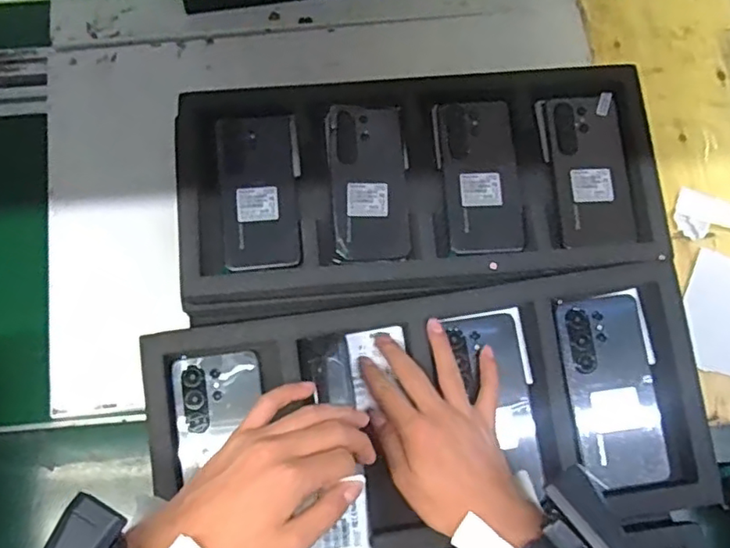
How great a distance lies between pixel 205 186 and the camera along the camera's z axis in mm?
607

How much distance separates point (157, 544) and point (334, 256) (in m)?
0.318

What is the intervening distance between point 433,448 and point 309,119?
1.182ft

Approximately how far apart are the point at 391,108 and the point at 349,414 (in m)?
0.349

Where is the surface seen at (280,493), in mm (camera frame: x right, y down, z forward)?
(-54, 140, 369)

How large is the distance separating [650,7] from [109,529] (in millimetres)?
904

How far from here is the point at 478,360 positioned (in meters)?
0.523

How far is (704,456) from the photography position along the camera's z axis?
0.520 metres

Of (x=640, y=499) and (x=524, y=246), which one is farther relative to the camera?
(x=524, y=246)

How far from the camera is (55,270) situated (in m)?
0.697

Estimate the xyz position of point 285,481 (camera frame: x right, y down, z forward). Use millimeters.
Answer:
(-51, 133, 370)

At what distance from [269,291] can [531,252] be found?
0.861 ft

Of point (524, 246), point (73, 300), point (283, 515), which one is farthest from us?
point (73, 300)

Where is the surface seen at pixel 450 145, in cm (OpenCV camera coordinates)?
(8.8, -13.2, 63.6)

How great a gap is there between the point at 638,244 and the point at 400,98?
11.17 inches

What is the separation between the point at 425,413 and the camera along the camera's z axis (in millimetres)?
480

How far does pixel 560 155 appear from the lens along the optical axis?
0.642m

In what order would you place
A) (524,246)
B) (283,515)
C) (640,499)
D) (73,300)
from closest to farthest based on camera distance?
(283,515), (640,499), (524,246), (73,300)

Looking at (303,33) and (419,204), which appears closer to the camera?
(419,204)

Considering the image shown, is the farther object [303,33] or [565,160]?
[303,33]

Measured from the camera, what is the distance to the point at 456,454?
45.5cm

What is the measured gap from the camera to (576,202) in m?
0.624

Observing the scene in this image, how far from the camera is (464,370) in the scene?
53.1cm
